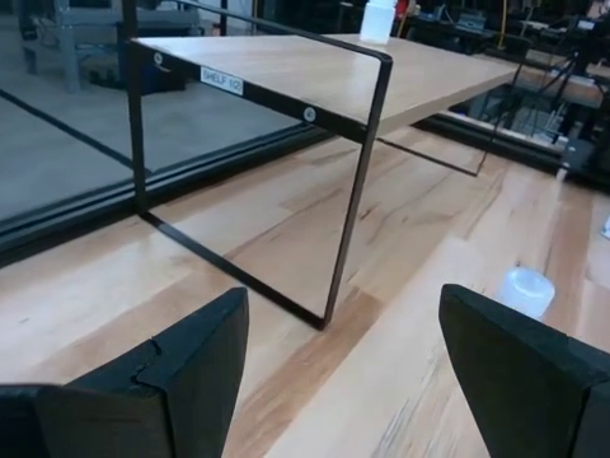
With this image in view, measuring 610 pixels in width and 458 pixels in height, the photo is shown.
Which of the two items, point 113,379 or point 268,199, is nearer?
point 113,379

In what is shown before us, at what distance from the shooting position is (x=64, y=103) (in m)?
2.815

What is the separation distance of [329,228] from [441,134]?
0.426 m

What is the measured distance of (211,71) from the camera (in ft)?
0.867

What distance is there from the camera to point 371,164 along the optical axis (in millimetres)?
563

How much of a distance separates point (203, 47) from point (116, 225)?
166mm

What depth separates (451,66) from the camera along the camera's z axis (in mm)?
436

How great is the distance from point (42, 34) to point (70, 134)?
1.311 meters

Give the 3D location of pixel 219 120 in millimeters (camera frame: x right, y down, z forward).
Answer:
(-621, -787, 2995)

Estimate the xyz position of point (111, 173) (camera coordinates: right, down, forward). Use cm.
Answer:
(-99.4, -28.3, 211.1)

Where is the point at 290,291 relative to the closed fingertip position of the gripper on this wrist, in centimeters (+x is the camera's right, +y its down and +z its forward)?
(-2.2, 2.8, 20.8)

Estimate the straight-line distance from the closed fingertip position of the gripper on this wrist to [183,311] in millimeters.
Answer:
201

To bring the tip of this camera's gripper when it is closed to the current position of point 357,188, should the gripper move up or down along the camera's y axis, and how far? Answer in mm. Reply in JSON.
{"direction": "up", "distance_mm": 43}

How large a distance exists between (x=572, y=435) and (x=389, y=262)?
315 millimetres

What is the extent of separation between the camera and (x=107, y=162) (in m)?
2.211

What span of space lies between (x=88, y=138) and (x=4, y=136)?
41.8 centimetres

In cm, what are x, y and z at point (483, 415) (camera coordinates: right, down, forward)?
(3.7, 3.9, 8.5)

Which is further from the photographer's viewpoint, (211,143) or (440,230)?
(211,143)

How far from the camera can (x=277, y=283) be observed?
324mm

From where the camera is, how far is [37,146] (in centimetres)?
222.7

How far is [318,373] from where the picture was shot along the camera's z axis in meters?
0.257

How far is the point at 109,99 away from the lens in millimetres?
3038

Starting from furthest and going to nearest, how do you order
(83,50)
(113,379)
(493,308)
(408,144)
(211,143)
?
(83,50), (211,143), (408,144), (493,308), (113,379)

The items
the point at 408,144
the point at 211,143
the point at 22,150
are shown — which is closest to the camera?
the point at 408,144

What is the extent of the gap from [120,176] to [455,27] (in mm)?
2625

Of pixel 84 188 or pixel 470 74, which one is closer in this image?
pixel 470 74

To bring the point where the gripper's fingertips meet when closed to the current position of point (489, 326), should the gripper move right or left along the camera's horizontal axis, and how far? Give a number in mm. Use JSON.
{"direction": "right", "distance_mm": 26}
